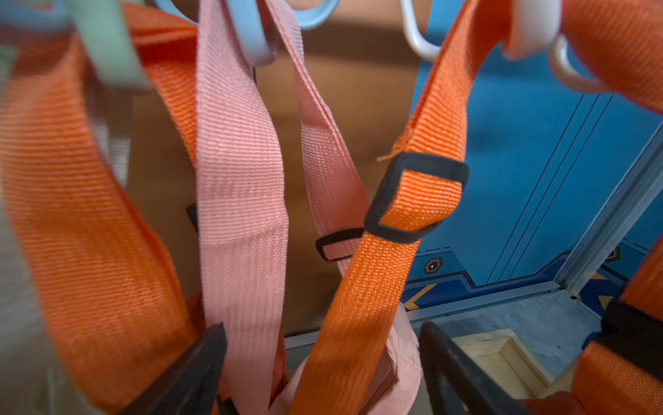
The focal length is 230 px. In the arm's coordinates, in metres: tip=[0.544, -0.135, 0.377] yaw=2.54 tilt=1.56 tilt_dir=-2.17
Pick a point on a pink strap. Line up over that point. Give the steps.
Pink strap: pixel (240, 186)
Where the gripper would land: (324, 335)
Gap right in the picture ≈ -0.036 m
Gap up in the picture ≈ 0.020 m
Picture right, in the arm's axes = (cos(yaw), sin(yaw)) = (cos(2.54), sin(2.54)) = (-0.824, 0.566)
Picture up, in the arm's axes = (-sin(yaw), cos(yaw)) = (-0.566, -0.824)
Move = gap right × picture right + gap up × picture up = -0.036 × (-0.824, 0.566) + 0.020 × (-0.566, -0.824) = (0.018, -0.037) m
Target = tip + move = (0.544, -0.135) + (0.018, -0.037) = (0.562, -0.172) m
Distance to move = √(0.018² + (-0.037)²) = 0.041 m
Lined up before moving (within 0.02 m)? 0.041 ≥ 0.02, so no
